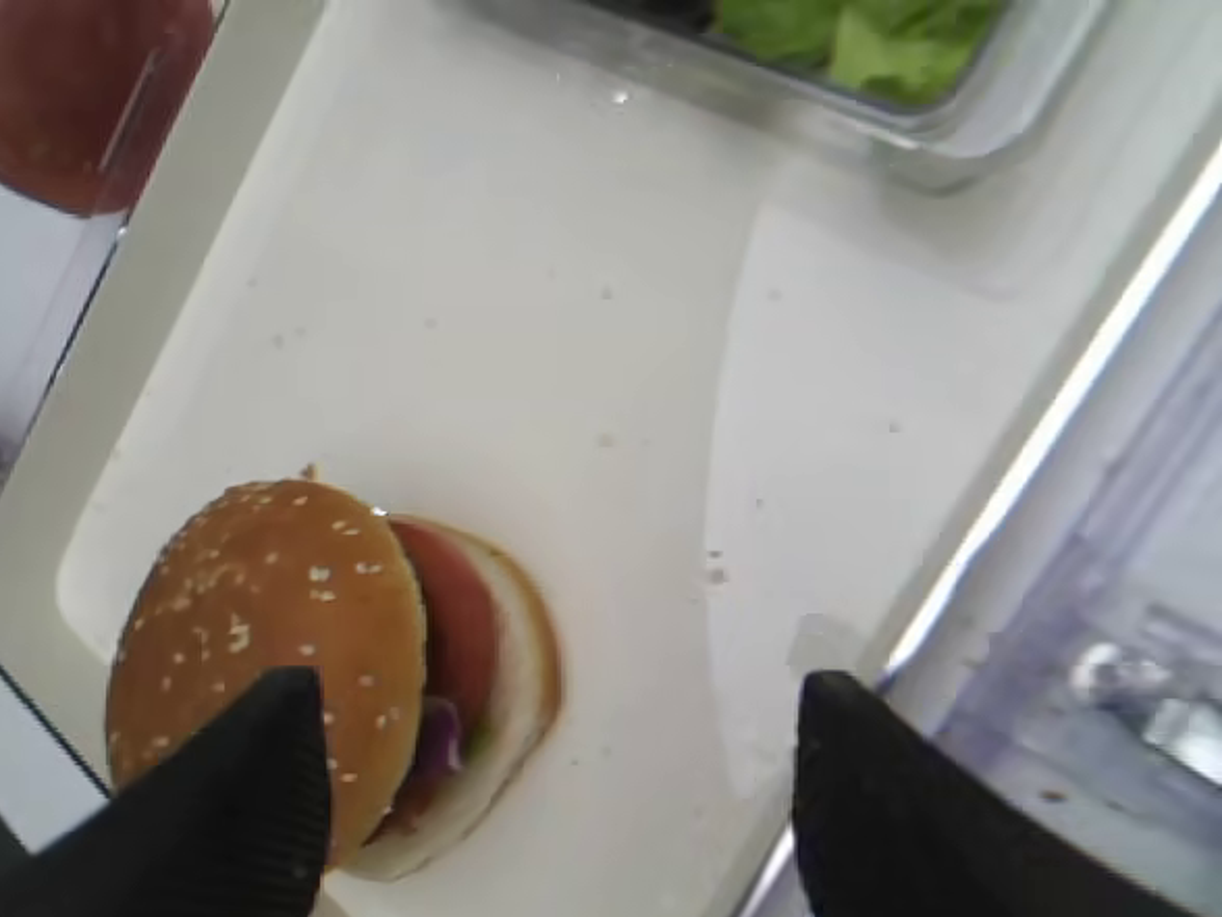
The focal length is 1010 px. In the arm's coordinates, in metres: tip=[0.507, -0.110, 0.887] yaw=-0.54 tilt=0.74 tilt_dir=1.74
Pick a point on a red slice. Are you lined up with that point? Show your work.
Red slice: pixel (69, 88)
Going straight down, the gripper lands at: (832, 696)
Gap right in the image: about -0.193 m
Gap up in the image: about 0.164 m
Image right, in the arm's axes = (cos(yaw), sin(yaw)) = (cos(-0.54), sin(-0.54)) = (0.858, -0.514)
Image up, in the arm's axes = (-sin(yaw), cos(yaw)) = (0.514, 0.858)
Move = gap right * image right + gap up * image up = -0.193 * (0.858, -0.514) + 0.164 * (0.514, 0.858) = (-0.081, 0.240) m
New position = tip + move = (0.507, -0.110) + (-0.081, 0.240) = (0.426, 0.130) m
Length of the move = sqrt((-0.081)^2 + 0.240^2) = 0.253 m
Lined up (within 0.02 m)? 0.253 >= 0.02, so no
